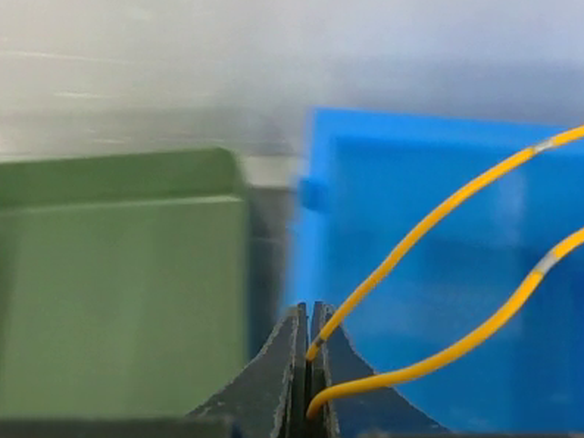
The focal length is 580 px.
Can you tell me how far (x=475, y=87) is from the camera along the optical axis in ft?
0.93

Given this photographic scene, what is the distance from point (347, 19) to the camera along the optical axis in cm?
24.2

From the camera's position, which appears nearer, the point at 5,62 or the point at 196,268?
the point at 5,62

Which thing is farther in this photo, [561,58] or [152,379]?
[152,379]

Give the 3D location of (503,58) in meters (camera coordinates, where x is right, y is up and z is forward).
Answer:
(0.095, 0.072, 0.258)

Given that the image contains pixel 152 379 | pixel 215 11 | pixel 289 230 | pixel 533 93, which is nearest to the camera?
pixel 215 11

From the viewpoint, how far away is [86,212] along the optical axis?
1.109ft

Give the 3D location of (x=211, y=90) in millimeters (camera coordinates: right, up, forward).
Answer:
(-41, 66, 300)

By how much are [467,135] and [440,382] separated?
0.14m

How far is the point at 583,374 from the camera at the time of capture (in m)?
0.27

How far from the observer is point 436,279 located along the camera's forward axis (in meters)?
0.30

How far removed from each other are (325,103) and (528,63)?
10.0 centimetres

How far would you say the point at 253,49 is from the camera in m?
0.27

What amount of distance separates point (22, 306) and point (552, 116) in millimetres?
307

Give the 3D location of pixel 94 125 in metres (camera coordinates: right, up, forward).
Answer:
(-0.114, 0.054, 0.341)

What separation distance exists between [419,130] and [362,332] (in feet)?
0.41

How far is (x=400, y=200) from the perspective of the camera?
266 mm

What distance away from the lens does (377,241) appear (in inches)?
12.08

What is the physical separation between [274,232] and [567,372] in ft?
0.56

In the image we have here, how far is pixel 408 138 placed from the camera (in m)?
0.21

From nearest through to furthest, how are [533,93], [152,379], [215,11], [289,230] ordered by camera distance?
[215,11] → [533,93] → [152,379] → [289,230]

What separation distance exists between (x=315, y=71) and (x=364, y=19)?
4.3 cm

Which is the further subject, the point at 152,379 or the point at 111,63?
the point at 152,379
